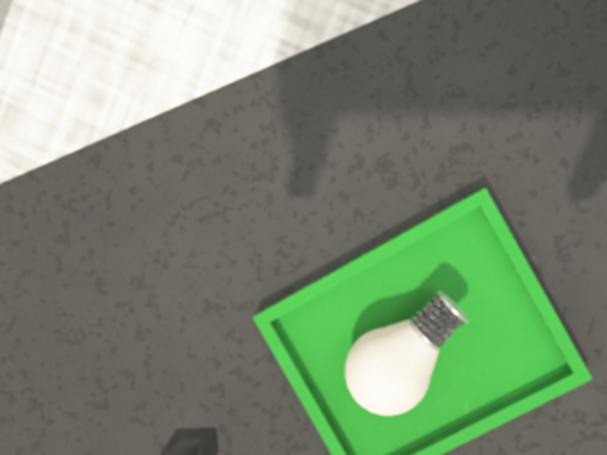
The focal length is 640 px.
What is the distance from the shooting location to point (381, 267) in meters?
0.27

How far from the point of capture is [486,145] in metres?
0.26

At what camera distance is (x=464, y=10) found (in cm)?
25.3

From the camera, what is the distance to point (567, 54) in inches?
9.73

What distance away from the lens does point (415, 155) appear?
0.26m

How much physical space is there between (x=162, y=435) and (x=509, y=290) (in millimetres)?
167

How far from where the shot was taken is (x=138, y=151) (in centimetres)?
28.3

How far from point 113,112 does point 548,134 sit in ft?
0.61

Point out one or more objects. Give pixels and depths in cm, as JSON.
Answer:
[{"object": "tray", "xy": [471, 368], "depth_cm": 26.3}, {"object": "bulb", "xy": [402, 358], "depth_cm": 23.7}]

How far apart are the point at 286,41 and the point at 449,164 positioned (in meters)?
0.09

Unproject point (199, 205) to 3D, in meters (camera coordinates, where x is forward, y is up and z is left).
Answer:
(0.280, 0.010, 0.045)

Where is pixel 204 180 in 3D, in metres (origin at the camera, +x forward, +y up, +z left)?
(0.279, 0.020, 0.042)

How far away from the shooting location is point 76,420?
0.985ft

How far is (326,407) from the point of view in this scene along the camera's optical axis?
0.28m

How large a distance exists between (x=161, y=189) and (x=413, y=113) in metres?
0.11
